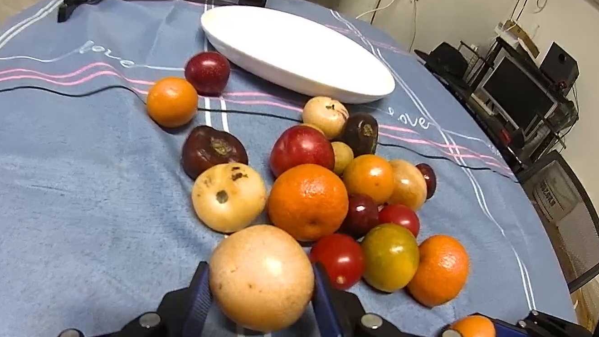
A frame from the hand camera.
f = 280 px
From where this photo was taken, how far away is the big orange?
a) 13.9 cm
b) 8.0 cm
a
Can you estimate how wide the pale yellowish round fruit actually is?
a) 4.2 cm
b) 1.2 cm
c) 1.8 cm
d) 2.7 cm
a
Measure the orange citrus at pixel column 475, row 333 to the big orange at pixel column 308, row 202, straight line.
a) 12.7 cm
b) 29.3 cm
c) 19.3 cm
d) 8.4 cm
a
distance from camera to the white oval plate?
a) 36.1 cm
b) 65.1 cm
a
